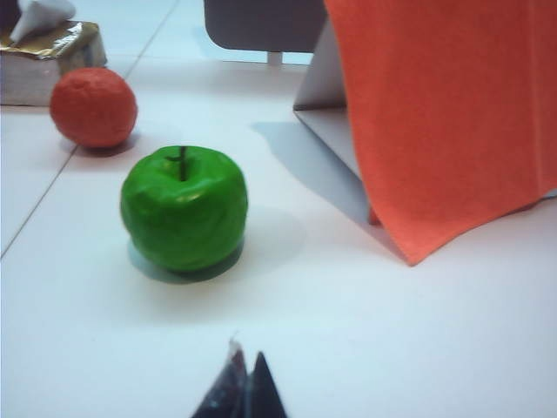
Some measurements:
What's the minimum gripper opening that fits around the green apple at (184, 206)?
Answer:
~76 mm
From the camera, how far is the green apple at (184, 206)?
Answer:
~227 mm
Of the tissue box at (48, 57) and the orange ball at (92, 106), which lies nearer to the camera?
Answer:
the orange ball
